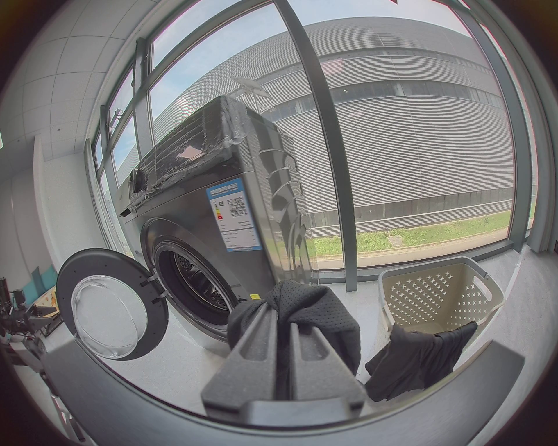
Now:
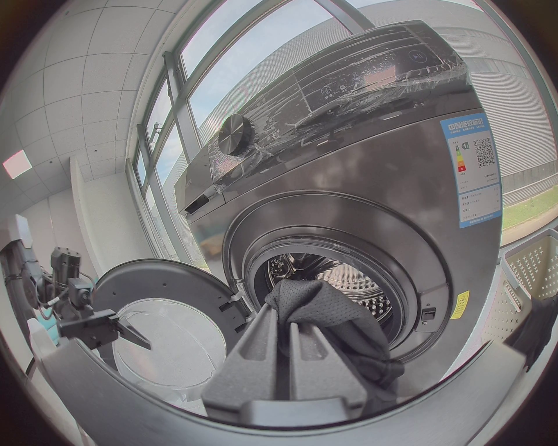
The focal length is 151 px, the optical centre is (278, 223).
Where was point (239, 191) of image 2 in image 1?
[142, 211]
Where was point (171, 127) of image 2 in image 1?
[129, 116]
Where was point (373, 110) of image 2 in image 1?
[179, 183]
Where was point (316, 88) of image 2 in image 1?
[162, 164]
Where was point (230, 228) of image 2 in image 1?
[143, 231]
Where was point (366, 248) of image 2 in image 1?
[196, 253]
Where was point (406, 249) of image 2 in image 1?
[211, 257]
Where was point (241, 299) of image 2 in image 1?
[156, 279]
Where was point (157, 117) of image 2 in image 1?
[120, 101]
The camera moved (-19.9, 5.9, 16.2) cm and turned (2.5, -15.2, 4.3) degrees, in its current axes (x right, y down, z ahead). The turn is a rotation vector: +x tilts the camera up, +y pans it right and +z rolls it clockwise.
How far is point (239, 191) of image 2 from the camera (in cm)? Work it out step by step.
Same point in image 1: (142, 211)
Lens distortion: too large to triangulate
Depth by eye ≈ 23.3 cm
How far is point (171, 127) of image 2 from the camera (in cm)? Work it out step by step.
Same point in image 1: (129, 116)
Lens distortion: too large to triangulate
Depth by eye ≈ 140.7 cm
